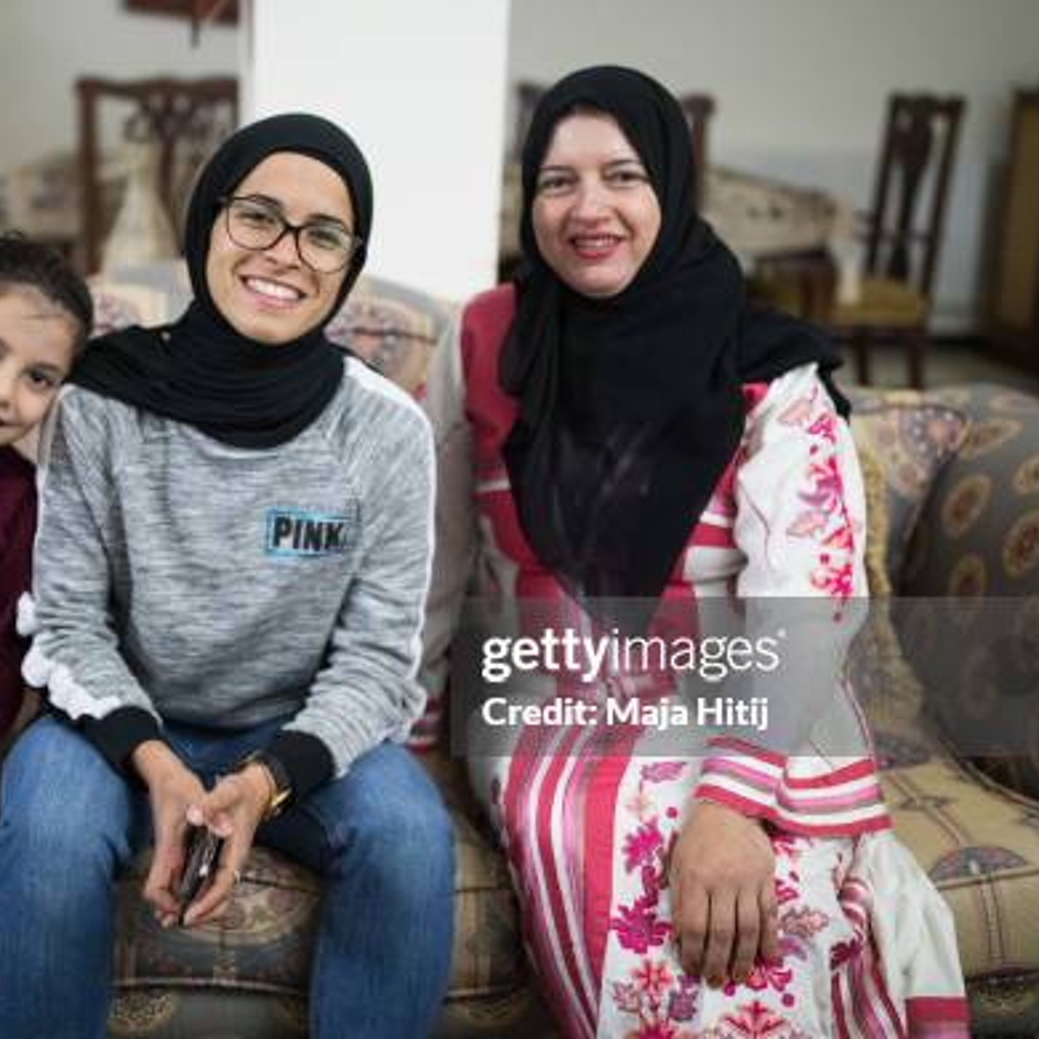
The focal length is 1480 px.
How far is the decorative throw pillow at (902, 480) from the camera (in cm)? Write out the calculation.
Endpoints: (886, 390), (886, 596)
True size ≈ 27.5 cm
Size in pixels = 596 - 390 = 206 px
Distance from the camera = focal length × true size / size in pixels = 1480 × 27.5 / 206 = 197.6 cm
